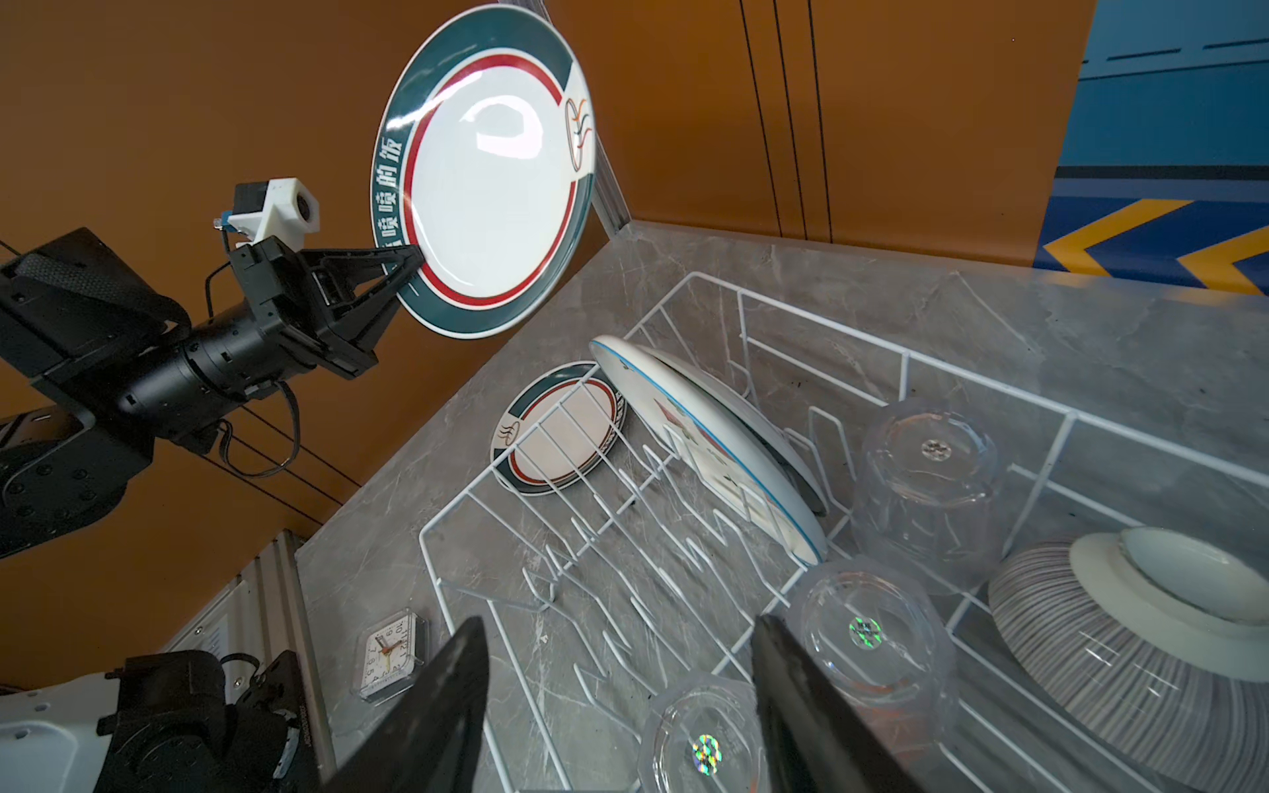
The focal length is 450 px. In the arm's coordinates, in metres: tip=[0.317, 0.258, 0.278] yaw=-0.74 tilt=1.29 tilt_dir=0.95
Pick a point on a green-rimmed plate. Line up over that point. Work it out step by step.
Green-rimmed plate: pixel (491, 172)
Where the gripper would land: (756, 756)
Offset right in the picture ≈ -0.084 m
Offset up in the picture ≈ 0.290 m
Picture right, in the arm's axes = (cos(yaw), sin(yaw)) = (cos(-0.74), sin(-0.74)) = (0.738, -0.674)
Picture up, in the arm's axes = (-sin(yaw), cos(yaw)) = (0.674, 0.738)
Move = offset right × picture right + offset up × picture up = -0.084 × (0.738, -0.674) + 0.290 × (0.674, 0.738) = (0.133, 0.271) m
New position = tip + move = (0.317, 0.258) + (0.133, 0.271) = (0.450, 0.529) m
Length of the move = √(0.133² + 0.271²) = 0.302 m
Lined up before the move (within 0.02 m)? 0.302 ≥ 0.02, so no
